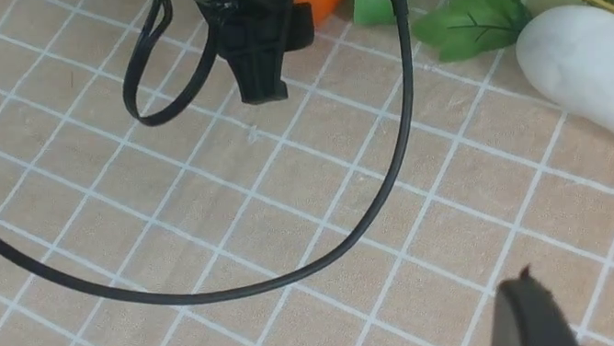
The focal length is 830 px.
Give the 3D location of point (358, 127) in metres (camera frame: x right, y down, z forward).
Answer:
(0.031, -0.028, 0.506)

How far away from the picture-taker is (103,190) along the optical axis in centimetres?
51.3

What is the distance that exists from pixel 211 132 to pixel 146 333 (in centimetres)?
13.2

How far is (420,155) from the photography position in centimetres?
49.0

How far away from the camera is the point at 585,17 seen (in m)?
0.458

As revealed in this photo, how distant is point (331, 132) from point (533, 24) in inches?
5.18

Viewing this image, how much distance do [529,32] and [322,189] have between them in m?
0.147

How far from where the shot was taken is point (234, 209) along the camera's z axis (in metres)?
0.492

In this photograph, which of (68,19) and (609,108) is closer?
(609,108)

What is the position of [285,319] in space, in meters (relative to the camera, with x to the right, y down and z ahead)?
(-0.012, 0.079, 0.455)

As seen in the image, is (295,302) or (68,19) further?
(68,19)

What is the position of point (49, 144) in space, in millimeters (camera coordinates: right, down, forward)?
(-168, -18, 538)

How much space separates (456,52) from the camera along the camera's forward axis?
51.0cm

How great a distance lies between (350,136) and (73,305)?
0.190m

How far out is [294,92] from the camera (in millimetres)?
526

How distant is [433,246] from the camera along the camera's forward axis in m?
0.462

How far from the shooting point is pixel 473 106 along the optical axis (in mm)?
500

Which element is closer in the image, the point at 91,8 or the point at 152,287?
the point at 152,287

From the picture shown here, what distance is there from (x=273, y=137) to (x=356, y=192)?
0.065 m

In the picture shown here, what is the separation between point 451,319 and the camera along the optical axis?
0.441 meters

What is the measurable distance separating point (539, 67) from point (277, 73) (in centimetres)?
14.9
